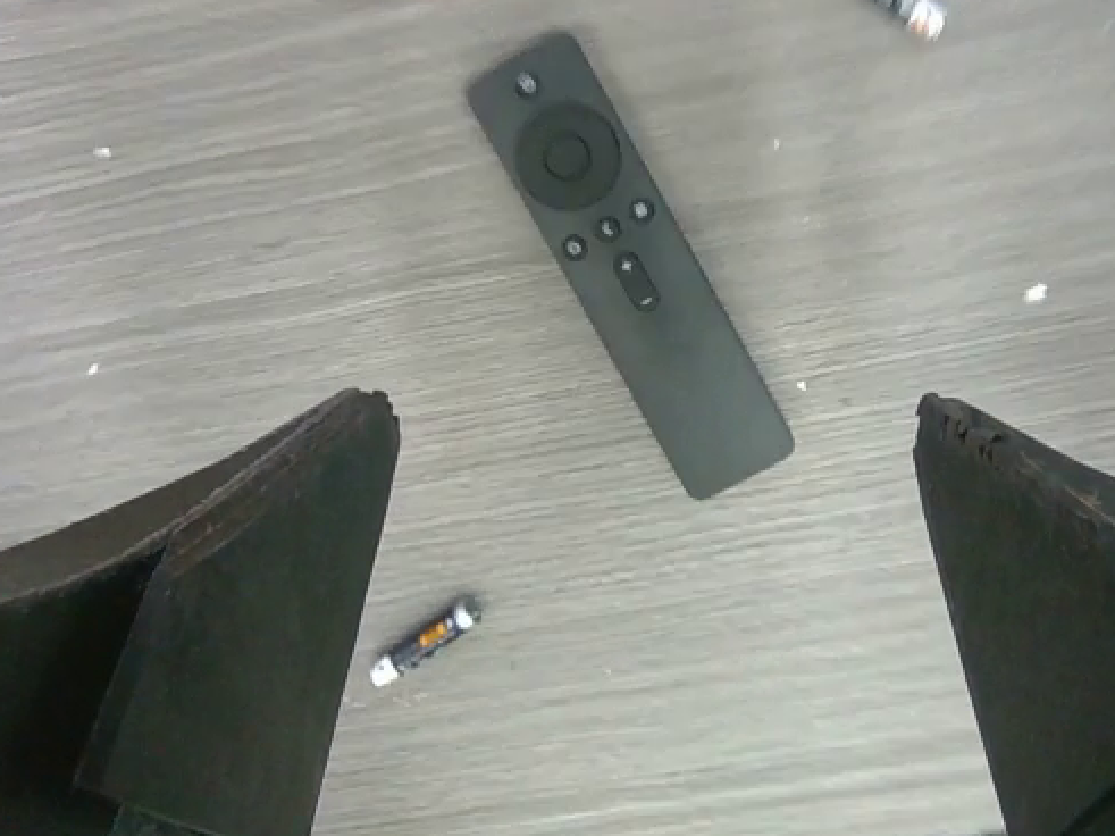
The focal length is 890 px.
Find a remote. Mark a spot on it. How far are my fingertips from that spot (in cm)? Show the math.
Where the fingertips would meet: pixel (656, 420), depth ≈ 14.9 cm
Remote: pixel (550, 123), depth ≈ 27.0 cm
Forward = object depth - fingertip depth = 27.0 - 14.9 = 12.1 cm
Right of the fingertips ≈ -3.5 cm
Down from the fingertips ≈ -7.5 cm
Distance = √(forward² + right² + down²) = √(12.1² + (-3.5)² + (-7.5)²) = 14.7 cm
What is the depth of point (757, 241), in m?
0.282
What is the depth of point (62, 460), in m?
0.300
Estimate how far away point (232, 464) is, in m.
0.109
